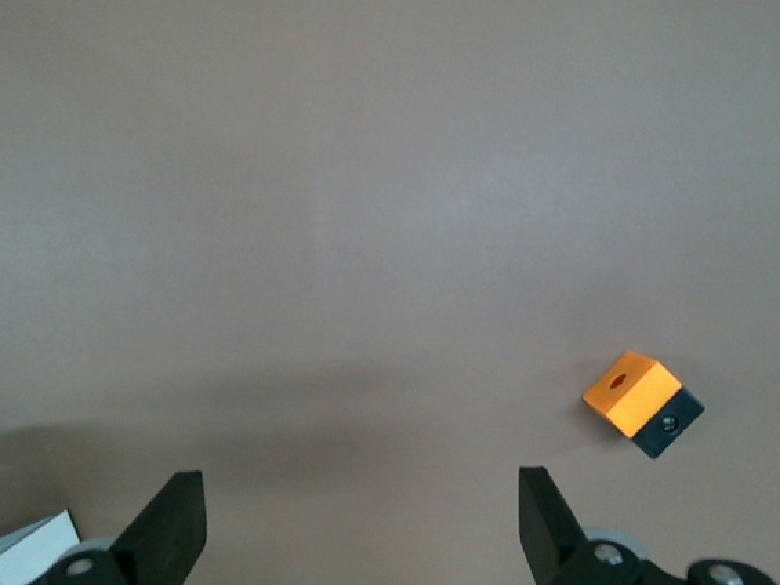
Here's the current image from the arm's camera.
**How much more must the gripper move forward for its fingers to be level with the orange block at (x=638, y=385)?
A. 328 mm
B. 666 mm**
A.

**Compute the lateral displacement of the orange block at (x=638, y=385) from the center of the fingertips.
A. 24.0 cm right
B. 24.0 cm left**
A.

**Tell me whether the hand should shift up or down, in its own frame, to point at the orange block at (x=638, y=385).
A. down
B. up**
A.

